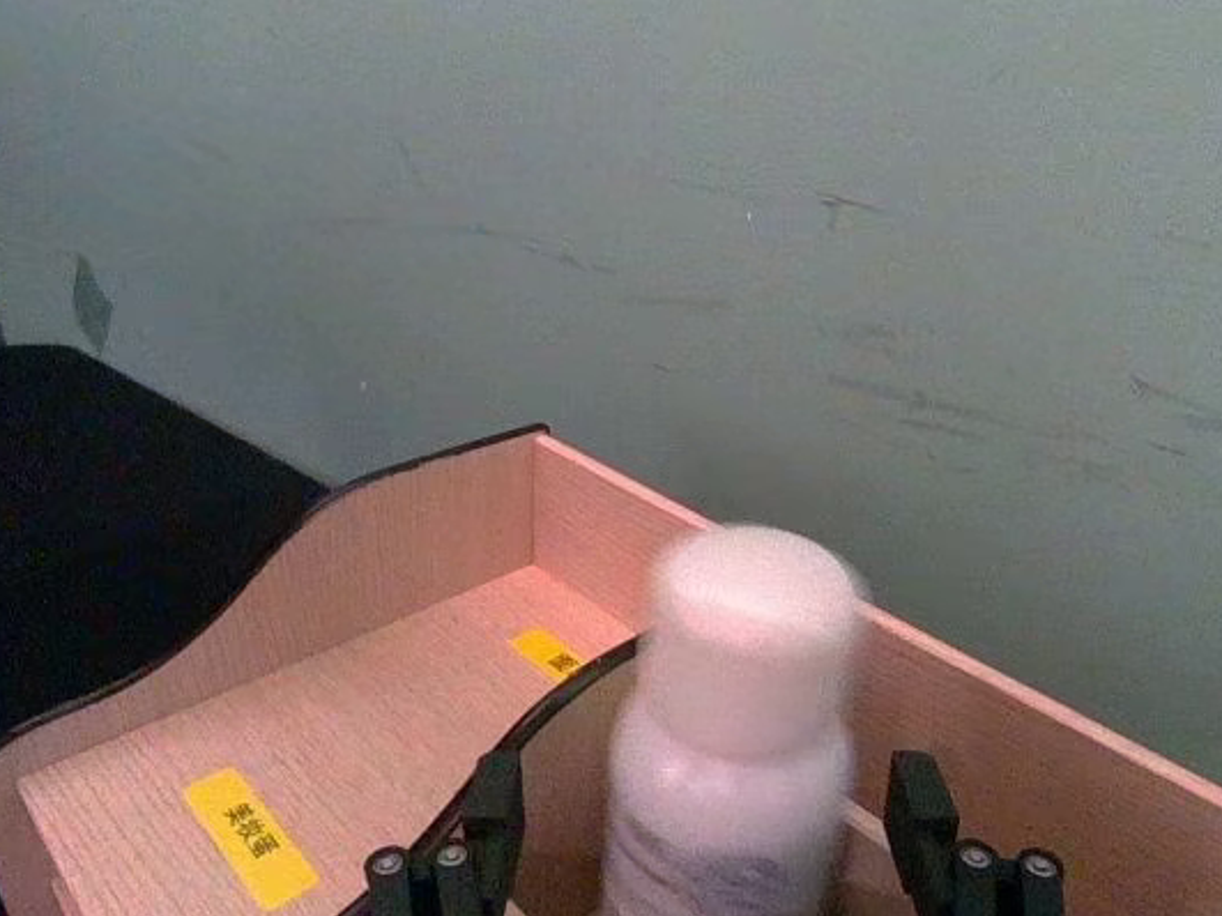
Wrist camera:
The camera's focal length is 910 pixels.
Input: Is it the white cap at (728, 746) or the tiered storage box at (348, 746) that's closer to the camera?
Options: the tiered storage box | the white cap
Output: the white cap
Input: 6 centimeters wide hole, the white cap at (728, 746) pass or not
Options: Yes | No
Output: Yes
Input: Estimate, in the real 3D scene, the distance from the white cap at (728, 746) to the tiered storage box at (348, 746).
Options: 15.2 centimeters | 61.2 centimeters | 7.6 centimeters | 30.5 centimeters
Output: 15.2 centimeters
